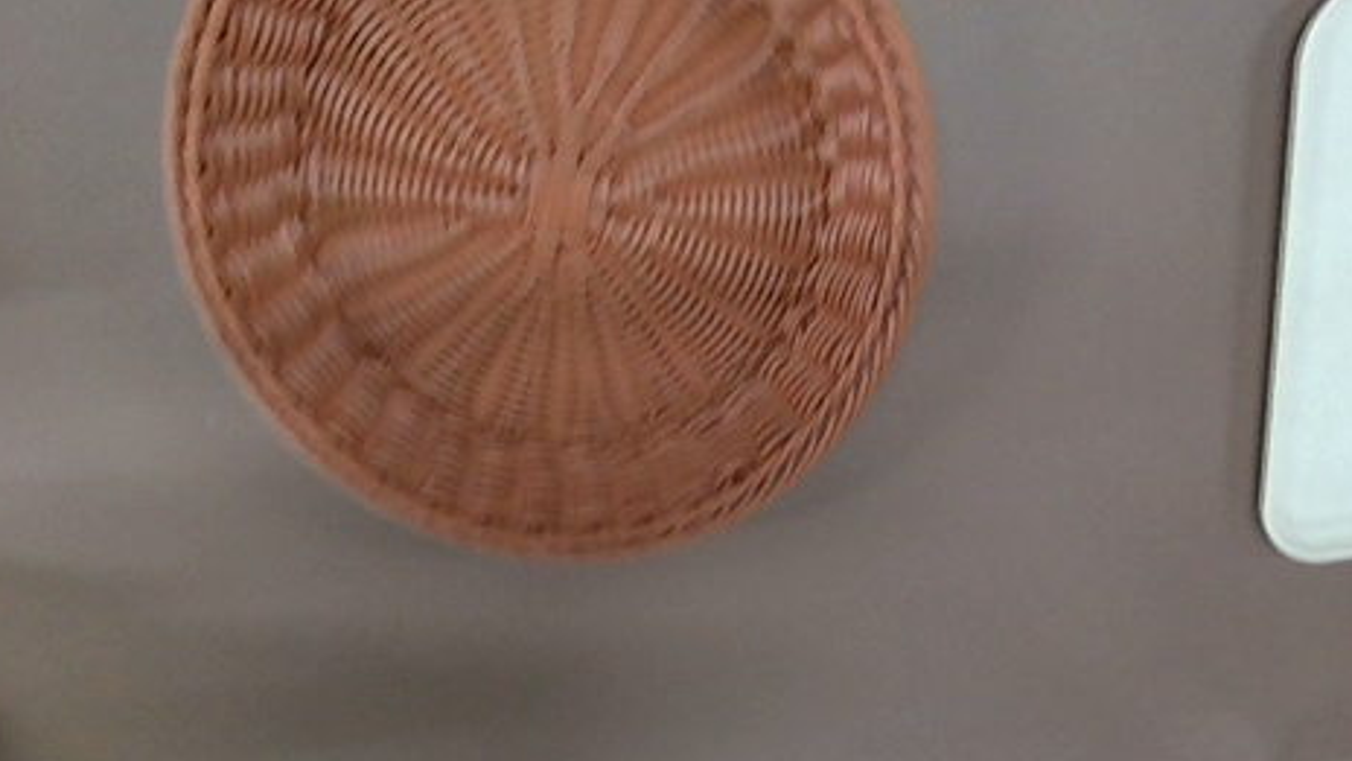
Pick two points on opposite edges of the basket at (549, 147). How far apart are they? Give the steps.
Physical size ≈ 28.7 cm
Edges: (173, 195), (930, 195)
Size in pixels = 930 − 173 = 757 px
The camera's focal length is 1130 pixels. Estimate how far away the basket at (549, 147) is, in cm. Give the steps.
Depth = focal length × physical size / size in pixels = 1130 × 28.7 / 757 = 42.8 cm
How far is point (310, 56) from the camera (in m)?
0.443
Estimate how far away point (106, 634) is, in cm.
56.1
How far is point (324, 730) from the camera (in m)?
0.589
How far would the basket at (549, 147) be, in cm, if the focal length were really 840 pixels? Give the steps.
Depth = focal length × physical size / size in pixels = 840 × 28.7 / 757 = 31.8 cm
